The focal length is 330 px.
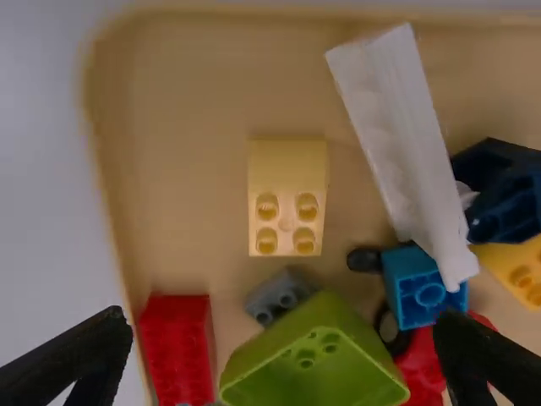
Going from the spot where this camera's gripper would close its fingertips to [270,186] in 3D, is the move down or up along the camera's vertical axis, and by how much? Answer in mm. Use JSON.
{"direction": "up", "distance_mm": 42}

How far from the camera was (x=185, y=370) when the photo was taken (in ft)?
0.576

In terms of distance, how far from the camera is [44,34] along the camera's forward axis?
0.124 meters

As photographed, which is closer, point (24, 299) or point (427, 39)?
point (427, 39)

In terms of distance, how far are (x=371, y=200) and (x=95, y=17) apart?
5.39 inches

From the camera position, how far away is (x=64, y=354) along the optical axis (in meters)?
0.067

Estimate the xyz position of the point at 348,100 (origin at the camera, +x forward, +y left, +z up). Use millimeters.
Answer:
(133, -29, 43)

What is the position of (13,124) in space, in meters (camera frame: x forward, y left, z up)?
(0.138, 0.111, 0.034)

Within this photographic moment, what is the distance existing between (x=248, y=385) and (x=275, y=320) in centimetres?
3.2

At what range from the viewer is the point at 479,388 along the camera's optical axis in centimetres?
8.0

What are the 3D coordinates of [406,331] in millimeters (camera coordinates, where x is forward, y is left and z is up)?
(171, -67, -65)

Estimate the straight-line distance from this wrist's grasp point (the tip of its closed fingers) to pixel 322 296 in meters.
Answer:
0.059

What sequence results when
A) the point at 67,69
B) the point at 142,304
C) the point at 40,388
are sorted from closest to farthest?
the point at 40,388
the point at 67,69
the point at 142,304

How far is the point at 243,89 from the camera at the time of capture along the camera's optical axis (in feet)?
0.443

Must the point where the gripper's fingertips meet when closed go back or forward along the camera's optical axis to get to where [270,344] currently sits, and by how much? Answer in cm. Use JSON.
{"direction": "forward", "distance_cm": 5.1}

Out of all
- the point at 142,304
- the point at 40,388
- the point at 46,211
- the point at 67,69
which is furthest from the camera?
the point at 142,304

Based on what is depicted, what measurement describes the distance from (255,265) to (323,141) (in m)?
0.072

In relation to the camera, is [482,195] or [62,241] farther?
[62,241]

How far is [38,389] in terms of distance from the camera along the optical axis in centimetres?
6.1

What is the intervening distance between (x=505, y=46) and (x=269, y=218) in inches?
4.65

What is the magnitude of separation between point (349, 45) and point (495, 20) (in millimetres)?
59

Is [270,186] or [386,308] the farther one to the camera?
[386,308]

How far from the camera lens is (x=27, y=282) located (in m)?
0.172

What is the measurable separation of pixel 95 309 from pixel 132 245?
51 mm

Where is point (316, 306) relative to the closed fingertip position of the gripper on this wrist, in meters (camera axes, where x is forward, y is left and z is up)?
(0.051, -0.017, -0.010)

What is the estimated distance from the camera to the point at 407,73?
101 millimetres

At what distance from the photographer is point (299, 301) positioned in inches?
6.56
